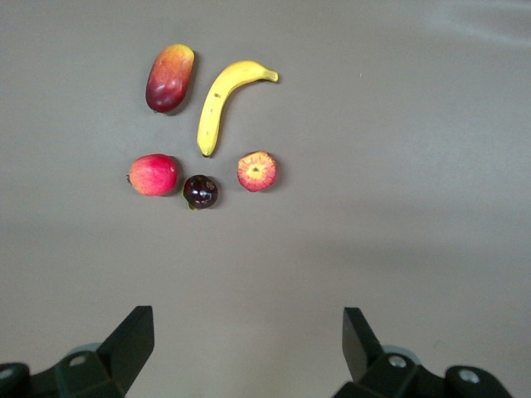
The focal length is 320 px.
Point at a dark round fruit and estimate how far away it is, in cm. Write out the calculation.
Position in the image: (200, 190)
Opposite edges: (182, 191), (217, 191)
Apparent span = 217 - 182 = 35 px
Real span ≈ 5.9 cm
Distance from the camera = focal length · real span / apparent span = 320 · 5.9 / 35 = 53.9 cm
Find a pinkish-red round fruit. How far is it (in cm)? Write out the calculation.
Position in the image: (153, 173)
Opposite edges: (128, 175), (177, 175)
Apparent span = 177 - 128 = 49 px
Real span ≈ 8.2 cm
Distance from the camera = focal length · real span / apparent span = 320 · 8.2 / 49 = 53.6 cm
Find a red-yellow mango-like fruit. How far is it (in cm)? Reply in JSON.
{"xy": [168, 79], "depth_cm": 52.8}
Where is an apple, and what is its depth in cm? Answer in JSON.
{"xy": [256, 170], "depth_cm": 52.9}
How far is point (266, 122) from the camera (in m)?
0.583
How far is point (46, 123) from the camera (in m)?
0.599
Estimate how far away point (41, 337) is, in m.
0.649
